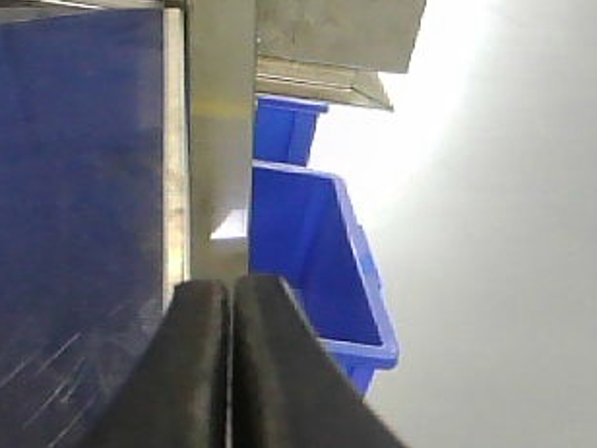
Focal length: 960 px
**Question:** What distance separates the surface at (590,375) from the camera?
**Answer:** 1.56 m

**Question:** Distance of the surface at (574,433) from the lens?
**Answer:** 1.46 m

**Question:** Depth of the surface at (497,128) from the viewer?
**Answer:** 2.23 m

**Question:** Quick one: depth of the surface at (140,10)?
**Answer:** 0.63 m

